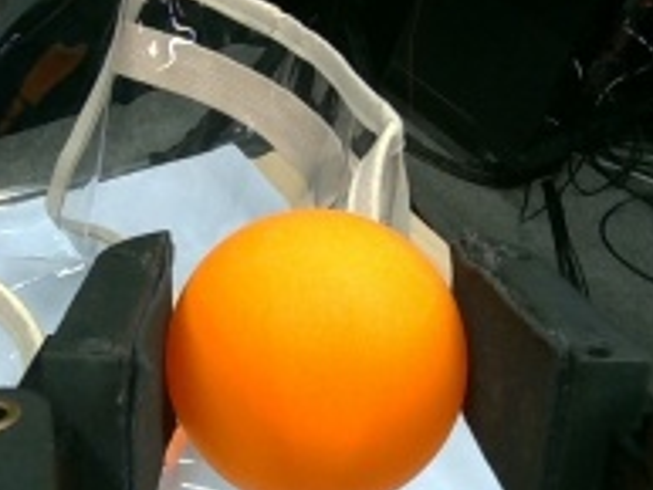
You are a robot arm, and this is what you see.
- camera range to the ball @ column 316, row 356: 9 cm.
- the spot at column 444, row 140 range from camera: 171 cm.
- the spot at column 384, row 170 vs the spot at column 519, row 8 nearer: The spot at column 384, row 170.
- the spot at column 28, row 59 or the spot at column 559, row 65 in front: The spot at column 28, row 59.
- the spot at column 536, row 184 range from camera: 170 cm.
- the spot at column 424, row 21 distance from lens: 154 cm.
